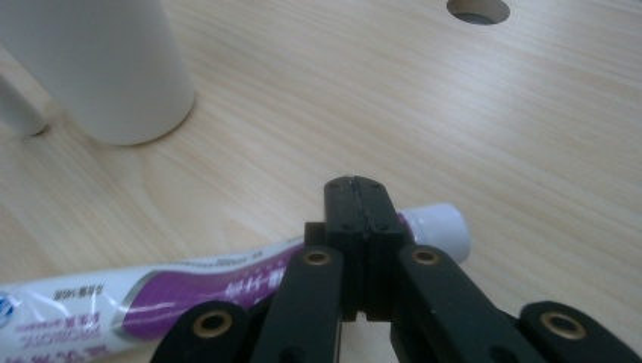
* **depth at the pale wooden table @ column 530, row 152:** 189 millimetres.
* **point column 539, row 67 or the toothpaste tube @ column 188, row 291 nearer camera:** The toothpaste tube @ column 188, row 291.
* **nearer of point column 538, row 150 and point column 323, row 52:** Point column 538, row 150.
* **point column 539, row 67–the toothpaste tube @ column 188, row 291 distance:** 259 millimetres.
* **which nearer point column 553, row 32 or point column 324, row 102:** Point column 324, row 102.
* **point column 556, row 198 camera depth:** 172 millimetres.
